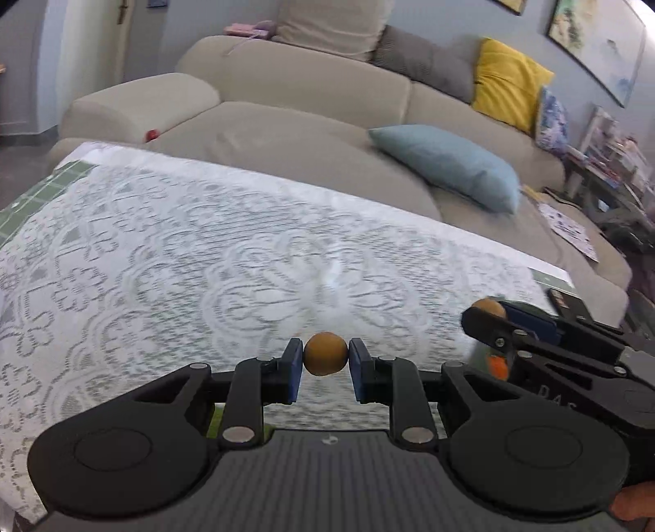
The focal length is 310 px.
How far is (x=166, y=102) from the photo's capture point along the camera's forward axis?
28.06 inches

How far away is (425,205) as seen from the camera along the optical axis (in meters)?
0.681

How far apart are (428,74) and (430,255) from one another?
1.055 metres

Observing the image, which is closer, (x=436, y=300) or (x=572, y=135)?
(x=436, y=300)

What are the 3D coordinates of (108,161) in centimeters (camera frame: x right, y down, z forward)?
(-42.2, -21.4, 44.5)

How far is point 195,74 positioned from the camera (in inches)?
38.73

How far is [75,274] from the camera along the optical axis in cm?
25.2

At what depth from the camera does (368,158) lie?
0.741m

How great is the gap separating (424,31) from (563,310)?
132.2cm

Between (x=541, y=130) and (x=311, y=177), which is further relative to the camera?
(x=541, y=130)

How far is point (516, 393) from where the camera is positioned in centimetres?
7.1

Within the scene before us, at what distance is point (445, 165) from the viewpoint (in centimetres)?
72.4

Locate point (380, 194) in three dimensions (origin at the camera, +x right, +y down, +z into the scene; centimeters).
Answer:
(10.6, -16.5, 61.8)

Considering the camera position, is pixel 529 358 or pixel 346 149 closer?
pixel 529 358

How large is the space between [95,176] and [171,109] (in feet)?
1.475

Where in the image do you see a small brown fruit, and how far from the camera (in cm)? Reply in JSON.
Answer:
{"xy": [326, 359], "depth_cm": 14.3}

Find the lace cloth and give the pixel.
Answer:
(205, 254)

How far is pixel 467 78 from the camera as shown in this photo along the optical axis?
108.1 cm

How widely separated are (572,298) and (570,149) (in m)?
1.283
